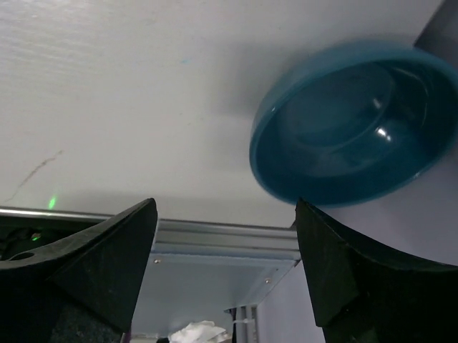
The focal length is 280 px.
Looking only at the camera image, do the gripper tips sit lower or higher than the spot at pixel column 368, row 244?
higher
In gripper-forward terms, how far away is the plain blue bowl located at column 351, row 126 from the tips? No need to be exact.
75 millimetres
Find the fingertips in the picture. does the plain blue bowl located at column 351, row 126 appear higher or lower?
higher
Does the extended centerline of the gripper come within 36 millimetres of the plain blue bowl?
no
